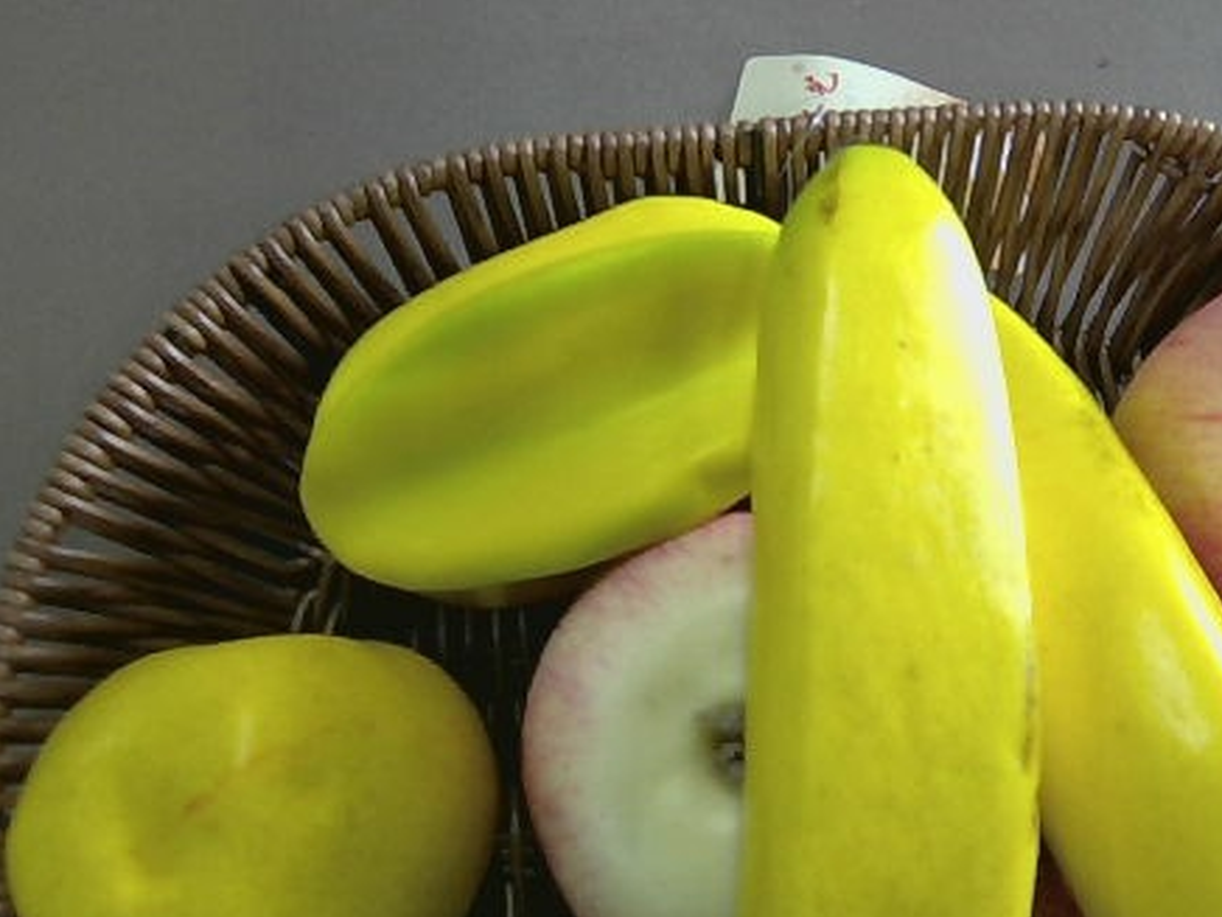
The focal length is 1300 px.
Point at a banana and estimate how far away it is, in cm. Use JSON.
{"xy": [889, 769], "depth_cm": 16.3}
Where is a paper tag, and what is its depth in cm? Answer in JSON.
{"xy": [783, 85], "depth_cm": 29.8}
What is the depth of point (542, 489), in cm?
21.0
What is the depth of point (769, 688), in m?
0.17
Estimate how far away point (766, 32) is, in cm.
30.5
